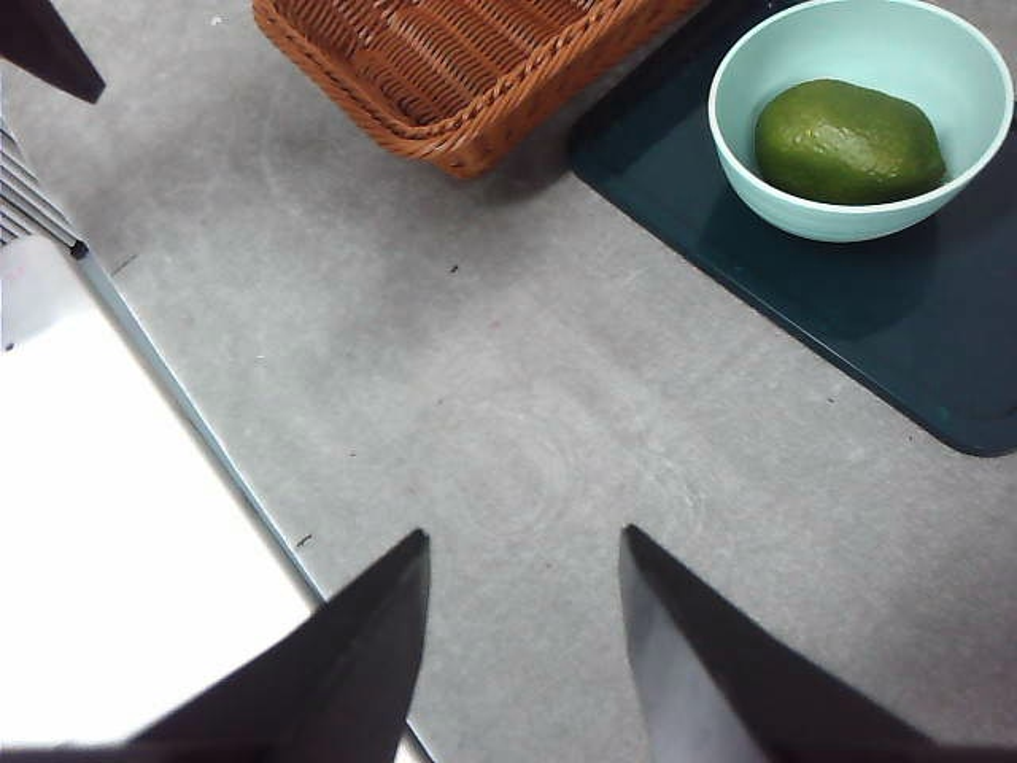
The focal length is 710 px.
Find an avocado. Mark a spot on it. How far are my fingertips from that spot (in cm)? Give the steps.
Where the fingertips would meet: pixel (526, 551), depth ≈ 12.3 cm
Avocado: pixel (846, 142), depth ≈ 30.3 cm
Forward = object depth − fingertip depth = 30.3 − 12.3 = 18.0 cm
Right of the fingertips ≈ 13.6 cm
Down from the fingertips ≈ -13.0 cm
Straight-line distance = √(forward² + right² + down²) = √(18.0² + 13.6² + (-13.0)²) = 26.0 cm
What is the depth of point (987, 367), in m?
0.302
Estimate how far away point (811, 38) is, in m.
0.336
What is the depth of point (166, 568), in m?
0.349
